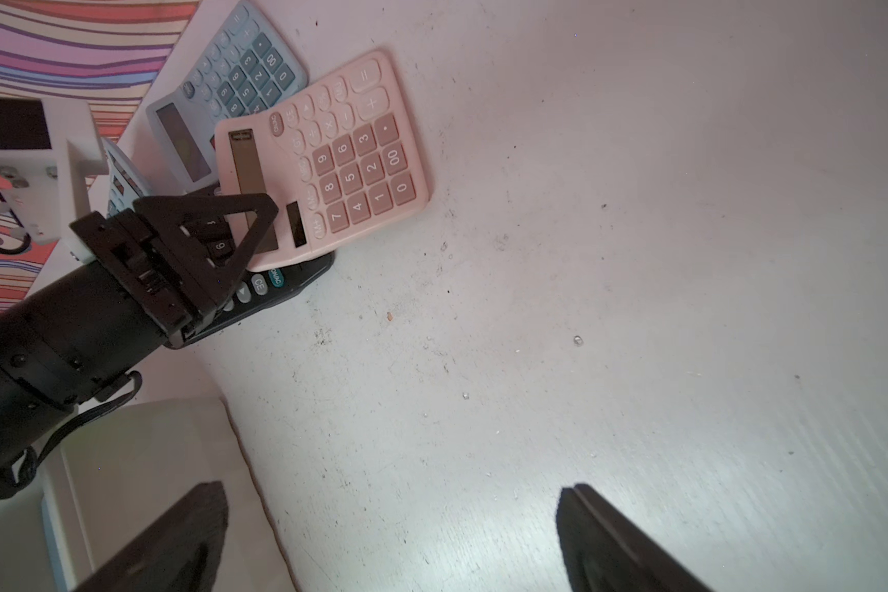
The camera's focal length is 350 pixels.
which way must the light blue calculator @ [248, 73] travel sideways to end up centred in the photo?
right
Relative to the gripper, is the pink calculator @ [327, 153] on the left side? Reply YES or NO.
YES
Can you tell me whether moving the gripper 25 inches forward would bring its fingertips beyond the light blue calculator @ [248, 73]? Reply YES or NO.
YES
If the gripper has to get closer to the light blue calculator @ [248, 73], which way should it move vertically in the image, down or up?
up
